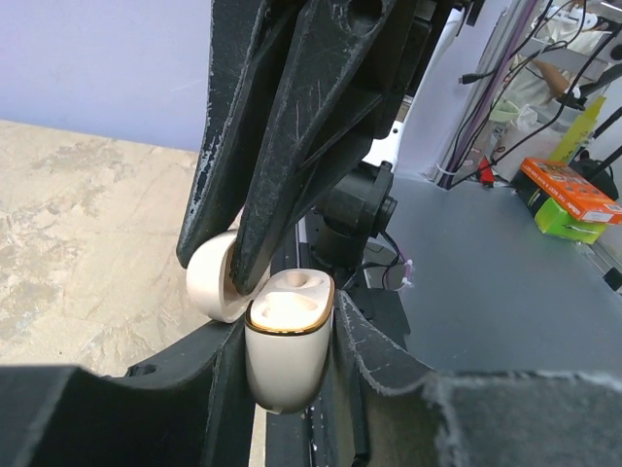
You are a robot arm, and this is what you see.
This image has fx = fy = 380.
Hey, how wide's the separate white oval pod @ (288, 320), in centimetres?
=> The breadth of the separate white oval pod @ (288, 320) is about 2.3 centimetres.
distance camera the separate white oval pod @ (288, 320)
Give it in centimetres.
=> The separate white oval pod @ (288, 320) is at a depth of 10.3 centimetres.
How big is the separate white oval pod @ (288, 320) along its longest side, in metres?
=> In real life, the separate white oval pod @ (288, 320) is about 0.043 metres long.
